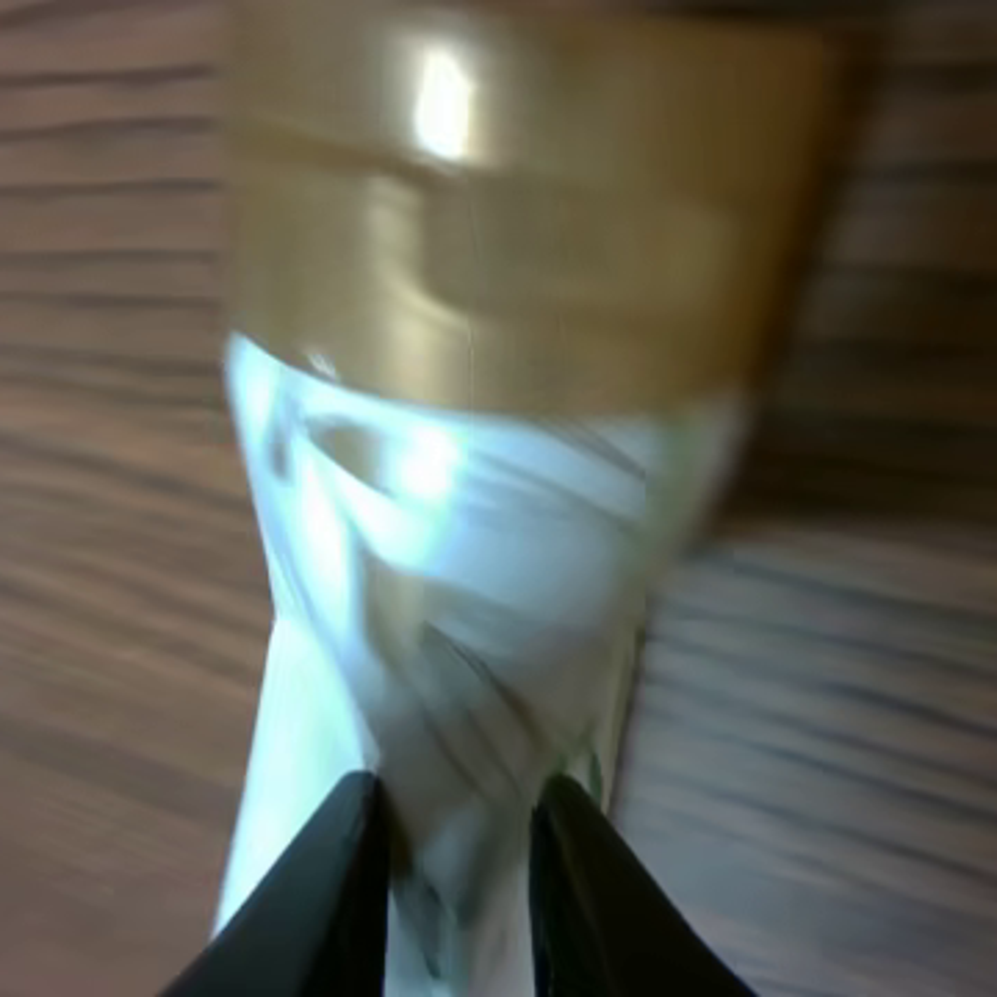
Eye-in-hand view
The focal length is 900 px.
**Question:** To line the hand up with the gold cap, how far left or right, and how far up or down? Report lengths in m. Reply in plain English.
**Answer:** Move 0.006 m to the right and 0.062 m up to align with the gold cap.

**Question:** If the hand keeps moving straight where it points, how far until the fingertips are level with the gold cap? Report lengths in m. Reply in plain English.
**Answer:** Estimated 0.030 m.

